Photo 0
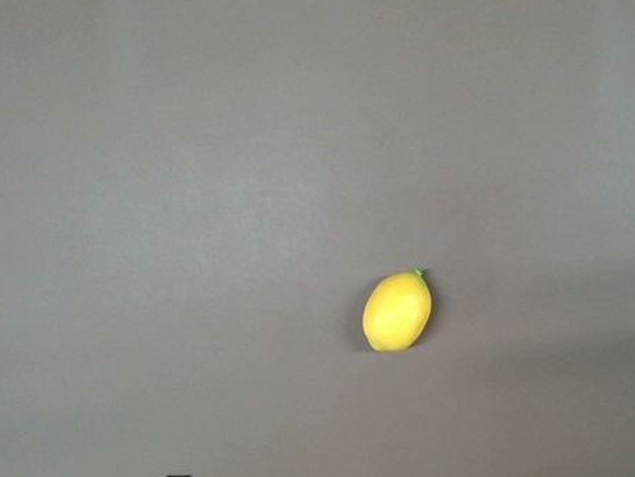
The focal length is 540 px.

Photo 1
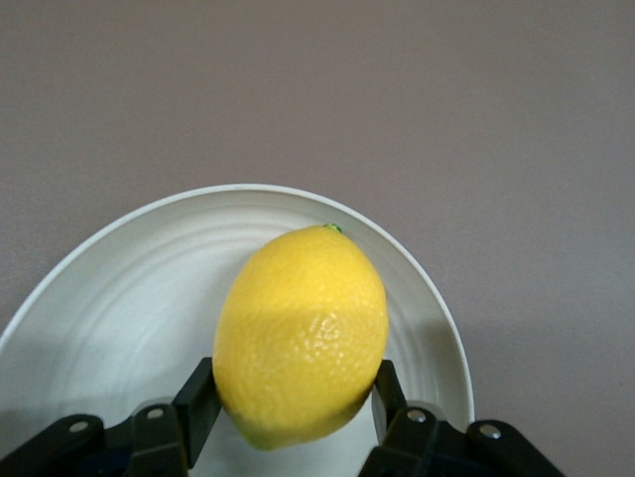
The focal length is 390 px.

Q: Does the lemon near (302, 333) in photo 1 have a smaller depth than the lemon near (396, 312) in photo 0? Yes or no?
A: Yes.
